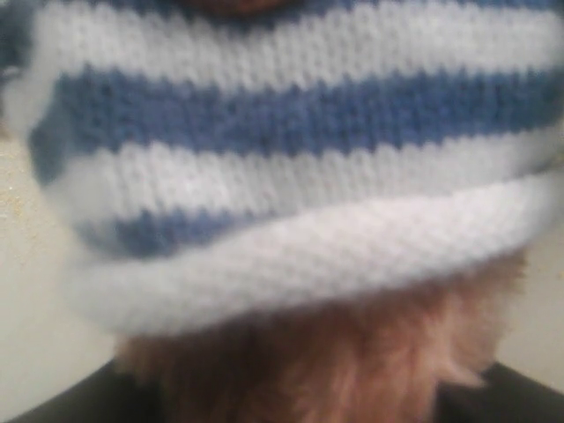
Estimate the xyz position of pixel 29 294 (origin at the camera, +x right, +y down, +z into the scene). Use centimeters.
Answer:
(-21.1, 8.7, 36.9)

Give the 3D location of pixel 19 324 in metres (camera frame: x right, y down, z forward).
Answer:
(-0.224, 0.114, 0.377)

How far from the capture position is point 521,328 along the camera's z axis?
0.224m

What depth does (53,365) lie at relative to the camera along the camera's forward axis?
1.196 ft

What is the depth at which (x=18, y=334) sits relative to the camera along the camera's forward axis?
14.95 inches

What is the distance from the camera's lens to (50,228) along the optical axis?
35.0 centimetres

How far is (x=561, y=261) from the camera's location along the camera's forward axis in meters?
0.215

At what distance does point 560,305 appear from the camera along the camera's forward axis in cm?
21.7

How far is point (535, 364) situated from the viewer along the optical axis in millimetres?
224

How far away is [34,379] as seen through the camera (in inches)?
14.71

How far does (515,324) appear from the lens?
224 millimetres
